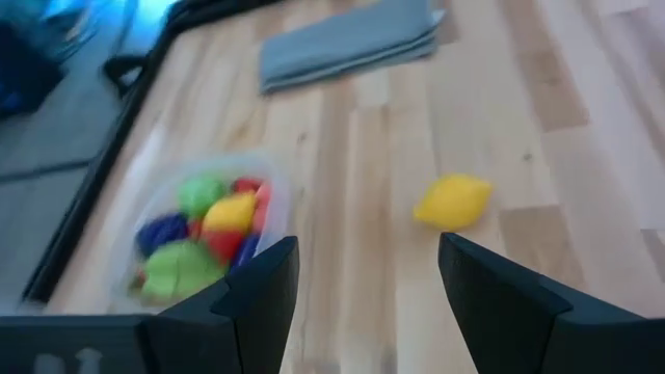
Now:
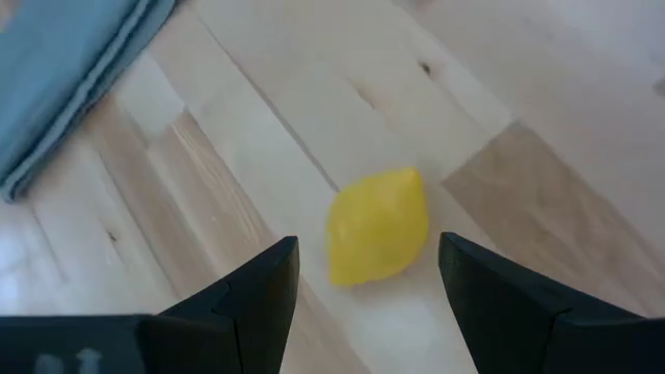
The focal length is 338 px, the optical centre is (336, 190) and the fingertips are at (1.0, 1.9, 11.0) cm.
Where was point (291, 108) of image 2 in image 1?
[442, 135]
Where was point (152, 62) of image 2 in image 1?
[386, 74]
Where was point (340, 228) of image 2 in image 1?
[435, 191]
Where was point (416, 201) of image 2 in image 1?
[482, 199]
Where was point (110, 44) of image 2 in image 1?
[370, 55]
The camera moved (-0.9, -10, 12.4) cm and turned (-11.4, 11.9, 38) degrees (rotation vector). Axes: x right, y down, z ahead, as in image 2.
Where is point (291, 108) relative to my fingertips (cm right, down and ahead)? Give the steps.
Same point in image 1: (442, 135)
Lens distortion: small
Without the rotation = (442, 135) rotated by (11.4, -11.9, -38) degrees = (298, 36)
Disparity in y = 36 - 108 = -72 px
Pixels from centre = 36 - 190 = -154 px
Depth = (focal length * move down - pixels from centre * move ahead) / disparity = (338 * (-10) - (-154) * 12.4) / (-72) = (-3380 - (-1909.6)) / (-72) = -1470.4 / (-72) = 20.4 cm
Right of the camera = (x - centre x) * depth / focal length = (291 - 336) * 20.4 / 338 = -2.7 cm
Down from the camera = (y - centre y) * depth / focal length = (108 - 190) * 20.4 / 338 = -4.9 cm
From the fingertips = (right, down, depth) - fingertips = (-2.7, -4.9, 20.4) - (1.0, 1.9, 11.0) = (-3.7, -6.8, 9.4) cm
Between the fingers? no
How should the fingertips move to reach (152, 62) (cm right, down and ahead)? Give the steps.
Same point in image 1: (386, 74)
Lens distortion: small
Without the rotation = (386, 74) rotated by (11.4, -11.9, -38) degrees = (207, 11)
Disparity in x = 207 - 152 = 55 px
Pixels from centre = 207 - 336 = -129 px
Depth = (focal length * move right - pixels from centre * move ahead) / disparity = (338 * (-0.9) - (-129) * 12.4) / 55 = (-304.2 - (-1599.6)) / 55 = 1295.4 / 55 = 23.6 cm
Right of the camera ≈ -13.0 cm
Down from the camera ≈ -9.0 cm
From the fingertips = (right, down, depth) - fingertips = (-13.0, -9.0, 23.6) - (1.0, 1.9, 11.0) = (-14.0, -10.9, 12.6) cm
Between the fingers? no
